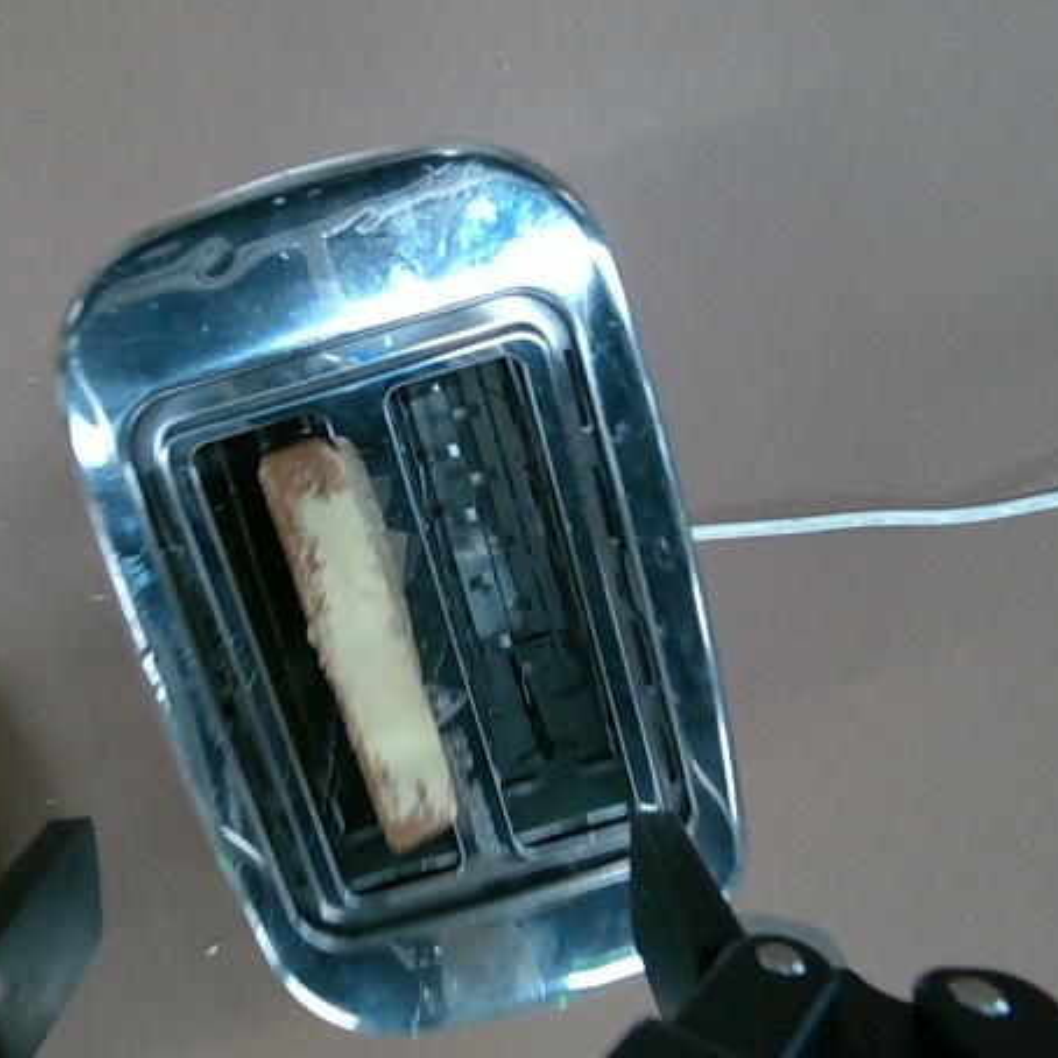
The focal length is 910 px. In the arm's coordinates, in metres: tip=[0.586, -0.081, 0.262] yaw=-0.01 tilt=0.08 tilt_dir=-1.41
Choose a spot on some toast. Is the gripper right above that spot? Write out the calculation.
Toast: pixel (390, 697)
Going straight down, the gripper lands at: (375, 708)
Error right in the image ≈ 0.004 m
Error up in the image ≈ 0.002 m
Image right, in the arm's axes = (cos(yaw), sin(yaw)) = (cos(-0.01), sin(-0.01)) = (1.000, -0.010)
Image up, in the arm's axes = (-sin(yaw), cos(yaw)) = (0.010, 1.000)
Move = error right * image right + error up * image up = 0.004 * (1.000, -0.010) + 0.002 * (0.010, 1.000) = (0.004, 0.002) m
New position = tip + move = (0.586, -0.081) + (0.004, 0.002) = (0.590, -0.079) m
Length of the move = sqrt(0.004^2 + 0.002^2) = 0.004 m
Lined up (within 0.02 m)? 0.004 < 0.02, so yes
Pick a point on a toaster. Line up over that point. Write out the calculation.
Toaster: pixel (374, 266)
Going straight down, the gripper lands at: (375, 708)
Error right in the image ≈ 0.001 m
Error up in the image ≈ 0.105 m
Image right, in the arm's axes = (cos(yaw), sin(yaw)) = (cos(-0.01), sin(-0.01)) = (1.000, -0.010)
Image up, in the arm's axes = (-sin(yaw), cos(yaw)) = (0.010, 1.000)
Move = error right * image right + error up * image up = 0.001 * (1.000, -0.010) + 0.105 * (0.010, 1.000) = (0.002, 0.105) m
New position = tip + move = (0.586, -0.081) + (0.002, 0.105) = (0.588, 0.024) m
Length of the move = sqrt(0.002^2 + 0.105^2) = 0.105 m
Lined up before the move (within 0.02 m)? 0.105 >= 0.02, so no
